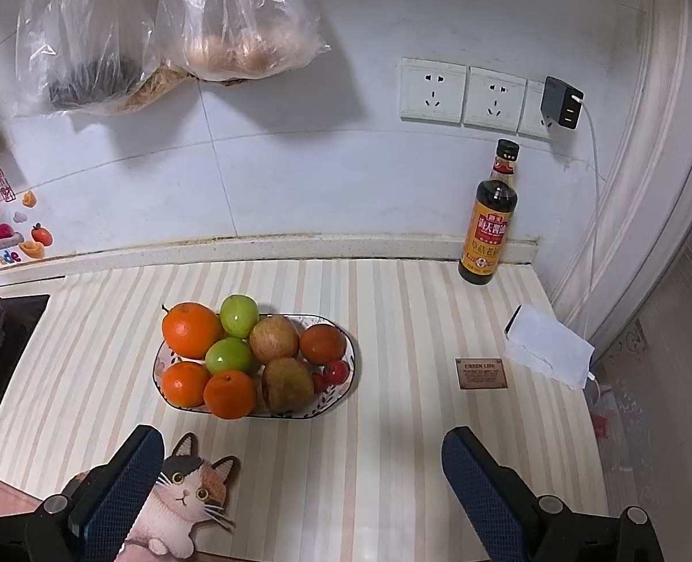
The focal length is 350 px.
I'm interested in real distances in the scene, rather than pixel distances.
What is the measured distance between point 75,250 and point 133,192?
0.782 ft

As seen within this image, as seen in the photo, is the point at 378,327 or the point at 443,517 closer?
the point at 443,517

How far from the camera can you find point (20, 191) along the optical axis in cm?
46.3

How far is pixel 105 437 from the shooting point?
37.7 cm

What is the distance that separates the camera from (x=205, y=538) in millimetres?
301

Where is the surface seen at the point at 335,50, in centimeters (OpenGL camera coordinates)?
(-0.4, 29.7, -38.5)

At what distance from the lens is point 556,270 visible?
62.8 centimetres

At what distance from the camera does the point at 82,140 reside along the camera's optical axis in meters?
0.427

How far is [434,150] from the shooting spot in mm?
493

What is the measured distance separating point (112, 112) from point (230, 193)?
0.768ft

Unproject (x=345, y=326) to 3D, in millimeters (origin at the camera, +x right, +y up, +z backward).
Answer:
(-1, -67, -523)

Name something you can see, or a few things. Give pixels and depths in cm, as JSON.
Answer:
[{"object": "small brown tag", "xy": [482, 374], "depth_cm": 46.6}, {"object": "sauce bottle", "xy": [488, 221], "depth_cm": 50.1}, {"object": "patterned white bowl", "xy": [343, 388], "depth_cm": 42.2}, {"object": "wall sockets", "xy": [465, 93], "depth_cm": 41.9}]

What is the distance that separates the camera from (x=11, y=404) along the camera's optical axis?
1.275 ft

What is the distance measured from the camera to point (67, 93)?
0.270m

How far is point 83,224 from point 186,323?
369 mm

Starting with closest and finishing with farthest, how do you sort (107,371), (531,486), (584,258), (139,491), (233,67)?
(139,491), (233,67), (531,486), (107,371), (584,258)

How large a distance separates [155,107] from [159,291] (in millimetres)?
326

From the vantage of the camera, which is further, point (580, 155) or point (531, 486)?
point (580, 155)
